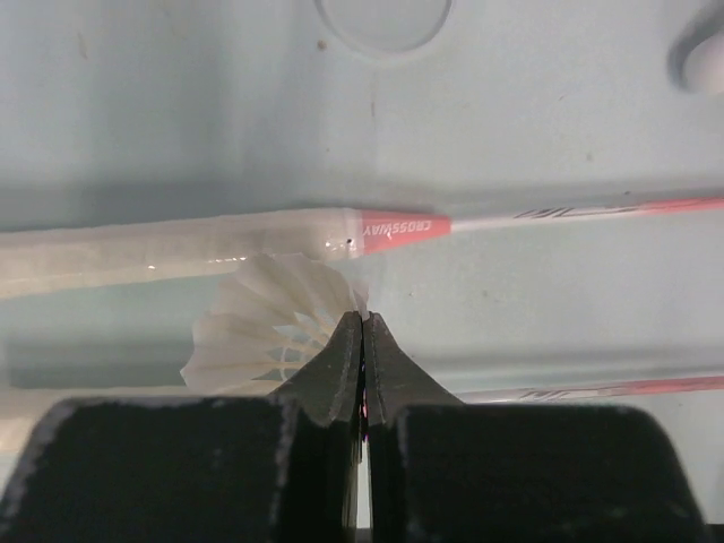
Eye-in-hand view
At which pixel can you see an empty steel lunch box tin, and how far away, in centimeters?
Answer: I can't spot any empty steel lunch box tin.
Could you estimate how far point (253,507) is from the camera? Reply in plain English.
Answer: I'd estimate 3.0 cm.
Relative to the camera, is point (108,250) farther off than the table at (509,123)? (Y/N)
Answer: N
